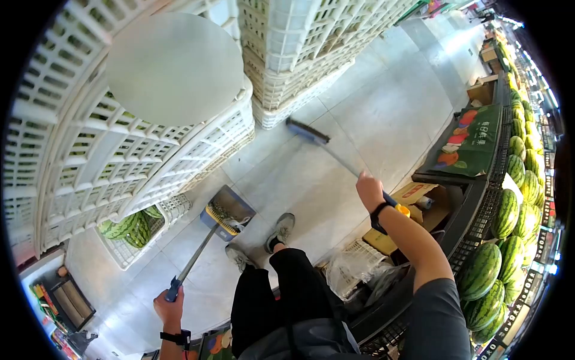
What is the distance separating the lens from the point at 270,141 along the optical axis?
1.06m

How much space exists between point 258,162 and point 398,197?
1.02 metres

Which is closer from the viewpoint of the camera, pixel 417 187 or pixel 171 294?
pixel 171 294

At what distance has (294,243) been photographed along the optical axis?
116.2cm

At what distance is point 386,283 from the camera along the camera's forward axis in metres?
0.88

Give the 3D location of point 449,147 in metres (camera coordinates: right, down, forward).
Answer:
(1.385, -0.287, 1.082)

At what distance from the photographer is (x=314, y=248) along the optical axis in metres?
1.20

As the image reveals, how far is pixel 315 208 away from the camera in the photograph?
1.17m

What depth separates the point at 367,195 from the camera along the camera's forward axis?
503 millimetres

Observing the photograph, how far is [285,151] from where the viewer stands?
106.7 centimetres

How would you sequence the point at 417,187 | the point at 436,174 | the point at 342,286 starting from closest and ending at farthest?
the point at 342,286 → the point at 436,174 → the point at 417,187

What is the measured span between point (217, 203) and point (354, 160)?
938 millimetres

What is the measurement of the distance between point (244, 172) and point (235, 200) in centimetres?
18.2

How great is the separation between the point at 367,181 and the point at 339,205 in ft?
2.37

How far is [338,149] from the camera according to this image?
1165mm

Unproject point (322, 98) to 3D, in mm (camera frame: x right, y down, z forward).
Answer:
(247, -551, 1137)

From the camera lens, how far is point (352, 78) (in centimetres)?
112.7

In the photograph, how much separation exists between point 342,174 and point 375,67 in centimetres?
92.7

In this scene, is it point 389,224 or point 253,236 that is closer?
point 389,224

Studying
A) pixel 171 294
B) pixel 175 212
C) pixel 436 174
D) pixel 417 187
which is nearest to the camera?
pixel 171 294

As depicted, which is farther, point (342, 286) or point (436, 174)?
point (436, 174)

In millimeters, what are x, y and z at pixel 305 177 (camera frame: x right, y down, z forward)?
(122, -23, 1115)

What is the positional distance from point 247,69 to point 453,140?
1.70 m
